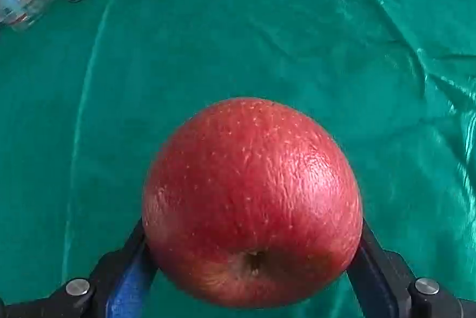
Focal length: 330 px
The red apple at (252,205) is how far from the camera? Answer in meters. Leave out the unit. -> 0.075
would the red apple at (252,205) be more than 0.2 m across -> No
